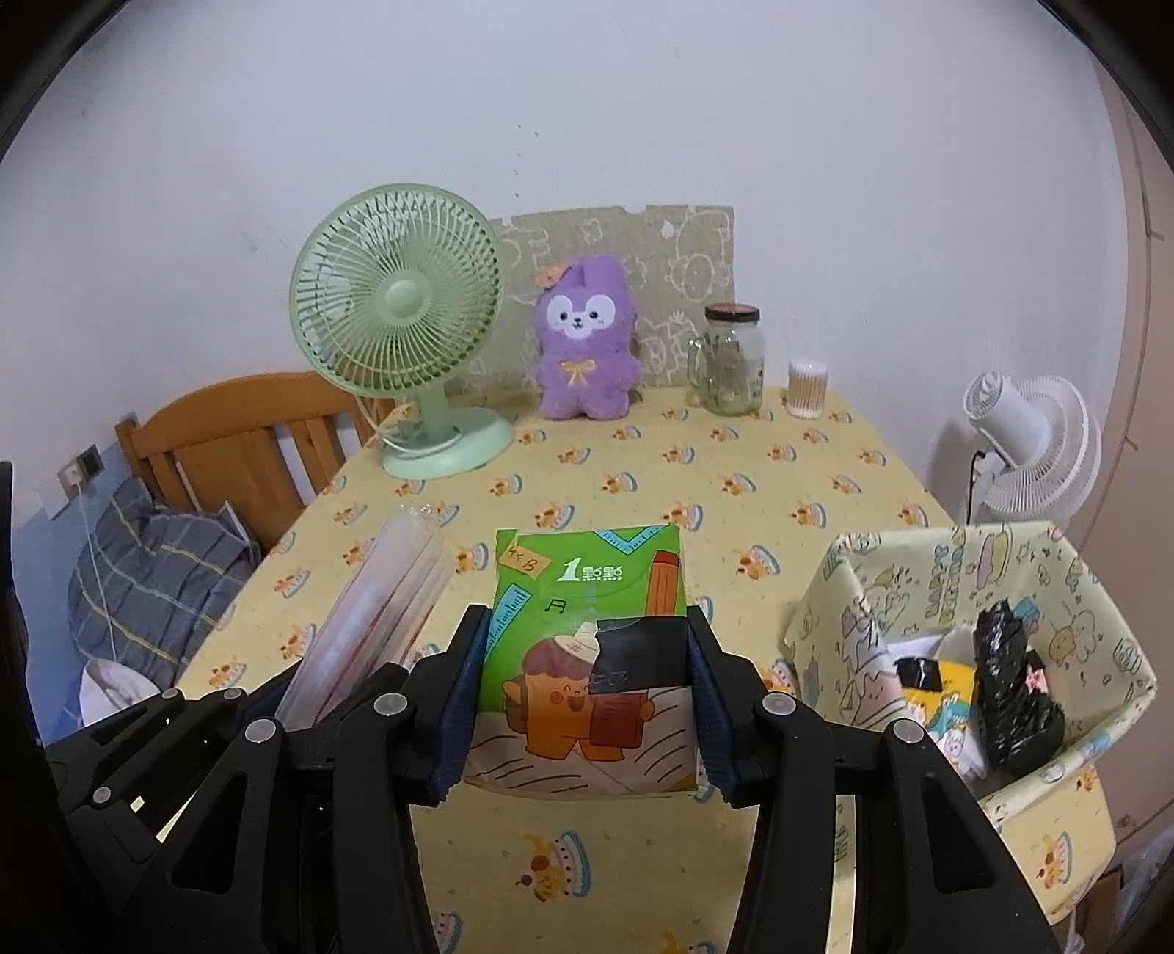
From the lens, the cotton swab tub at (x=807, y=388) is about 0.529 m away.
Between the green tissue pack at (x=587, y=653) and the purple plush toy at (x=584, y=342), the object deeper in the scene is the purple plush toy.
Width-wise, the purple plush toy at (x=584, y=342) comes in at 0.125 m.
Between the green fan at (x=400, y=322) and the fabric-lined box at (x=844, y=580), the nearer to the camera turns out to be the fabric-lined box.
